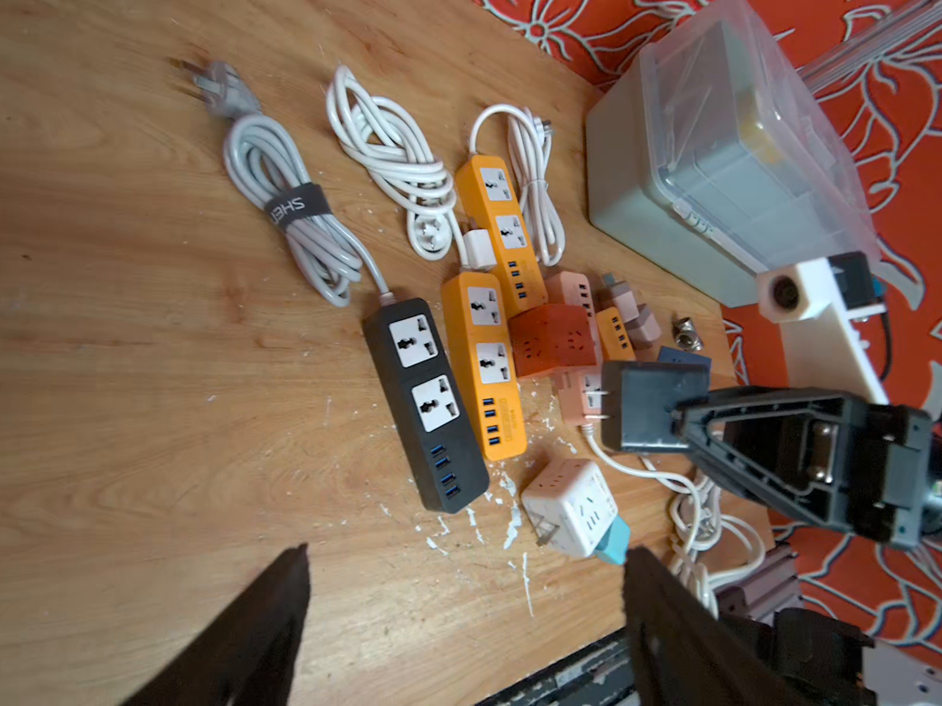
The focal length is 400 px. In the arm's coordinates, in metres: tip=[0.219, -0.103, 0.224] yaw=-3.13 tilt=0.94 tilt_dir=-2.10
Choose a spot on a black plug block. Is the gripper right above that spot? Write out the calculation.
Black plug block: pixel (651, 405)
Spot straight below the gripper: (274, 506)
Gap right in the picture: about 0.150 m
Gap up in the picture: about 0.051 m
Picture right, in the arm's axes = (cos(yaw), sin(yaw)) = (cos(-3.13), sin(-3.13)) = (-1.000, -0.012)
Picture up, in the arm's axes = (-sin(yaw), cos(yaw)) = (0.012, -1.000)
Move = gap right * picture right + gap up * picture up = 0.150 * (-1.000, -0.012) + 0.051 * (0.012, -1.000) = (-0.149, -0.053) m
Goal = tip + move = (0.219, -0.103) + (-0.149, -0.053) = (0.070, -0.156) m
Length of the move = sqrt((-0.149)^2 + (-0.053)^2) = 0.158 m
Lined up (within 0.02 m)? 0.158 >= 0.02, so no
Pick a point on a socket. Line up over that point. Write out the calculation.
Socket: pixel (425, 403)
Spot straight below the gripper: (274, 506)
Gap right in the picture: about 0.094 m
Gap up in the picture: about 0.066 m
Picture right, in the arm's axes = (cos(yaw), sin(yaw)) = (cos(-3.13), sin(-3.13)) = (-1.000, -0.012)
Picture up, in the arm's axes = (-sin(yaw), cos(yaw)) = (0.012, -1.000)
Move = gap right * picture right + gap up * picture up = 0.094 * (-1.000, -0.012) + 0.066 * (0.012, -1.000) = (-0.093, -0.067) m
Goal = tip + move = (0.219, -0.103) + (-0.093, -0.067) = (0.126, -0.170) m
Length of the move = sqrt((-0.093)^2 + (-0.067)^2) = 0.115 m
Lined up before moving (within 0.02 m)? 0.115 >= 0.02, so no
